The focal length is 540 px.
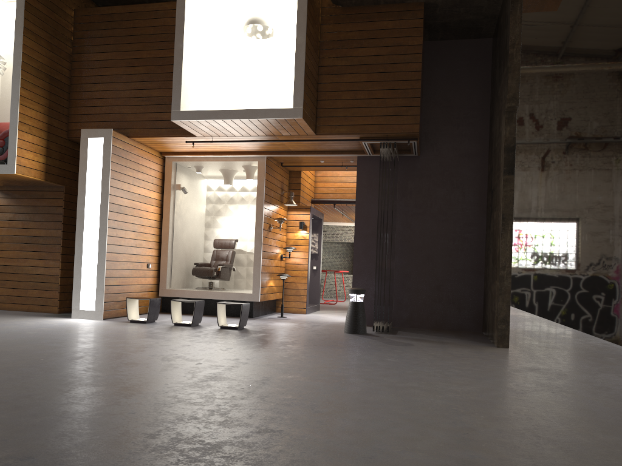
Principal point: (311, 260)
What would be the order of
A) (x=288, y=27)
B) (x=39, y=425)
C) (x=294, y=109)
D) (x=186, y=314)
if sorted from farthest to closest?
(x=186, y=314), (x=288, y=27), (x=294, y=109), (x=39, y=425)

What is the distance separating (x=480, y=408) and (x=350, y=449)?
1.41m

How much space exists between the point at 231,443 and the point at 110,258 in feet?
21.9

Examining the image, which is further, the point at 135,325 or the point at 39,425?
the point at 135,325

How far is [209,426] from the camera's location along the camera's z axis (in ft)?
10.1

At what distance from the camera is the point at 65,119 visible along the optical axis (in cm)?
932

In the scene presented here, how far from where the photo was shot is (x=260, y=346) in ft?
20.9

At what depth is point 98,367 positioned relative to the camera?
4710mm

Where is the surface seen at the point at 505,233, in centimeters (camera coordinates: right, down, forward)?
(262, -35, 724)

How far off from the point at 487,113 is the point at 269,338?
549 centimetres

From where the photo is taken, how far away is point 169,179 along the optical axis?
33.9ft

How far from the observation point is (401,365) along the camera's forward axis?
5.47 m

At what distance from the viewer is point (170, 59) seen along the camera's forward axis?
9.01 meters

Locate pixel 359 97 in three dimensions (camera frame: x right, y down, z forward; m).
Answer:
(0.75, -2.51, 8.32)

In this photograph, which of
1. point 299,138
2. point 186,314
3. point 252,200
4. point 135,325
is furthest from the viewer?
point 252,200

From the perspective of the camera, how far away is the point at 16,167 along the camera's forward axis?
8269 mm

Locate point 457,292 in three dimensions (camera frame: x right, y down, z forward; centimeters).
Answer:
(252, 57, 927)

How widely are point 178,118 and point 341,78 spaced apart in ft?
8.45

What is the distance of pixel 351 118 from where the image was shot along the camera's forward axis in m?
8.34

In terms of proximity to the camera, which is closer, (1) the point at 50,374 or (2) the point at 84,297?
(1) the point at 50,374

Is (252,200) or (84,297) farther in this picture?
(252,200)

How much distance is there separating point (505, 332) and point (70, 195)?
7539 millimetres

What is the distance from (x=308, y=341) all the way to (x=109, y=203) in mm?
4096
